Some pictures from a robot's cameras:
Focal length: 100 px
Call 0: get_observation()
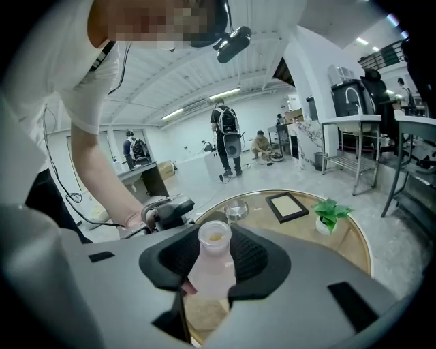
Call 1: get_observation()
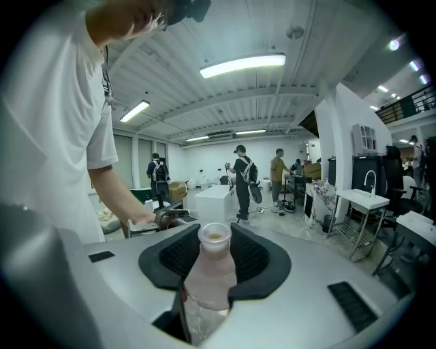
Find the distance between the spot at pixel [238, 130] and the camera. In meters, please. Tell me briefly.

Maybe 4.45 m.

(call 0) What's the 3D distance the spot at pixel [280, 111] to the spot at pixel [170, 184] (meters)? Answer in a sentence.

That's roughly 5.65 m.

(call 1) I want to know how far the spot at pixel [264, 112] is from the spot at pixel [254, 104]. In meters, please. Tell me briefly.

Looks like 0.62 m.

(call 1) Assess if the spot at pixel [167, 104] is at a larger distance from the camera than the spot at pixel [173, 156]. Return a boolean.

False

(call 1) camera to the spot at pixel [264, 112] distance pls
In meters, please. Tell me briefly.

Approximately 2.87 m.

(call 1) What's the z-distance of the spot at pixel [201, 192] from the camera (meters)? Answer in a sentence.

Its depth is about 2.63 m.

